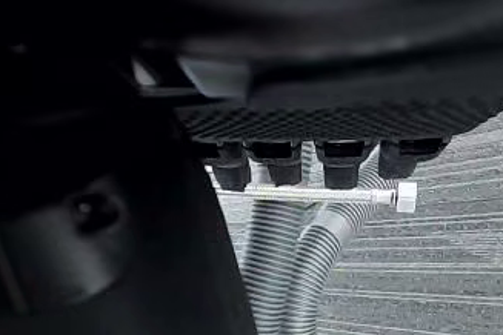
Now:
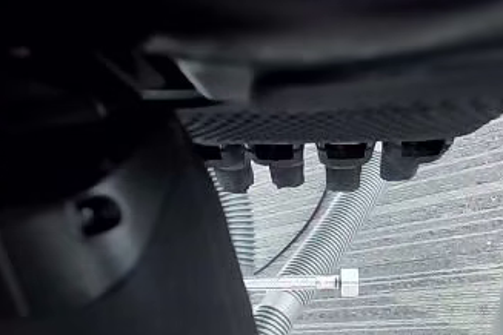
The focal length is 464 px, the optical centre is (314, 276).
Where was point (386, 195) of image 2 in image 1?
hidden
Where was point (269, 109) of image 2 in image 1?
on the gripper
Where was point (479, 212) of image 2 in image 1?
out of view
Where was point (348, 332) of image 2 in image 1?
[396, 273]
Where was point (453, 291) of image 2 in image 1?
out of view
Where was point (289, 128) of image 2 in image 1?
on the gripper
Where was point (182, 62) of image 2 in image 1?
on the gripper
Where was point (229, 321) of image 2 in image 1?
on the gripper
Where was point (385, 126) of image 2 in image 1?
on the gripper
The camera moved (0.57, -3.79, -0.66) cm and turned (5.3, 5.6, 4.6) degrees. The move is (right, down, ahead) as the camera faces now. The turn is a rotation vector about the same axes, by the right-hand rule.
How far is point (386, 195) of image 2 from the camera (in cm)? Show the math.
Match in image 1: hidden, so can't triangulate
Depth by eye ≈ 71.6 cm
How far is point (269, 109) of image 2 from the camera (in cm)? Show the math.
Match in image 1: it moves with the camera, so can't triangulate
Depth by eye ≈ 6.6 cm
